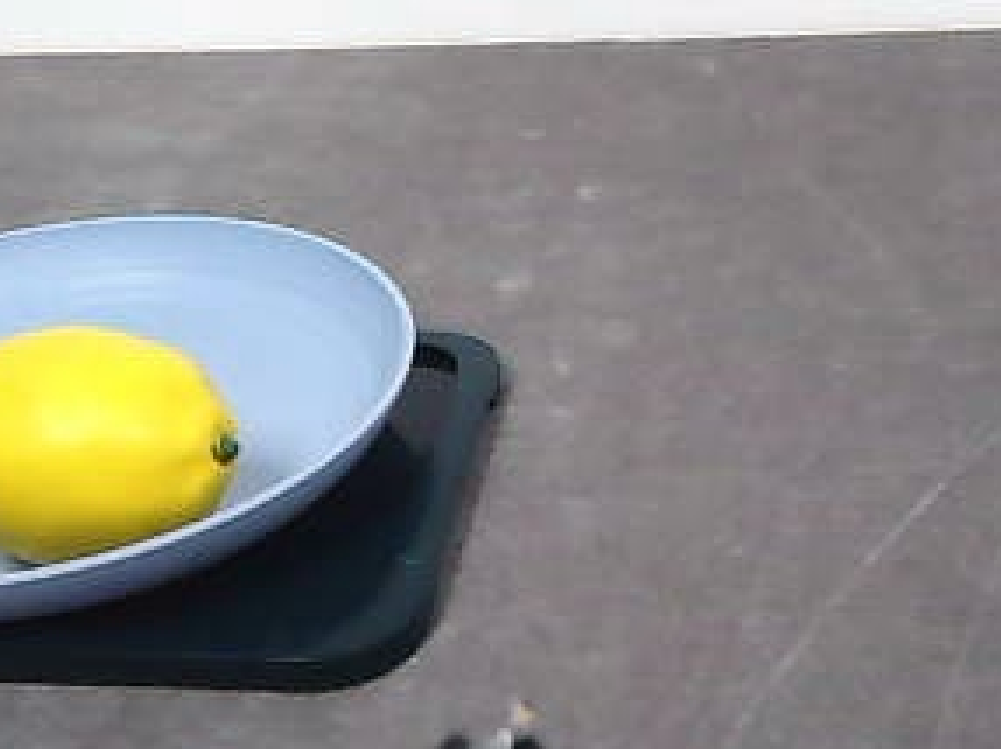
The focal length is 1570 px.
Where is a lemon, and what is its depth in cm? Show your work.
Location: (68, 439)
Endpoints: (40, 330), (111, 543)
Size in pixels = √((111 - 40)² + (543 - 330)²) = 225 px
Actual size ≈ 5.4 cm
Depth = focal length × actual size / size in pixels = 1570 × 5.4 / 225 = 37.7 cm
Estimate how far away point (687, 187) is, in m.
0.585
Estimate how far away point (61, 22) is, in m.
0.789
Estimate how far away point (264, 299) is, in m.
0.475
